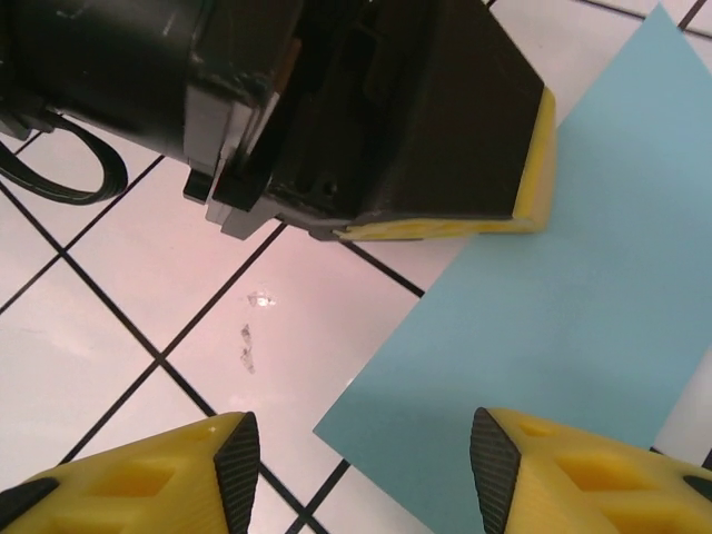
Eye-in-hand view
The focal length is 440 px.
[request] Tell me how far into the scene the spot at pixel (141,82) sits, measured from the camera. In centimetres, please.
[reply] Estimated at 8 cm.
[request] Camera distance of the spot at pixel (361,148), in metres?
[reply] Approximately 0.10 m.
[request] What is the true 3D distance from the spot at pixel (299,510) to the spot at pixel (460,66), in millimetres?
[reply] 165 mm or so.
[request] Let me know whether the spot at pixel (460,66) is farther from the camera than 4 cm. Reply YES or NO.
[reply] YES
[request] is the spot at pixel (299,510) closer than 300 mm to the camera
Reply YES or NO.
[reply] YES
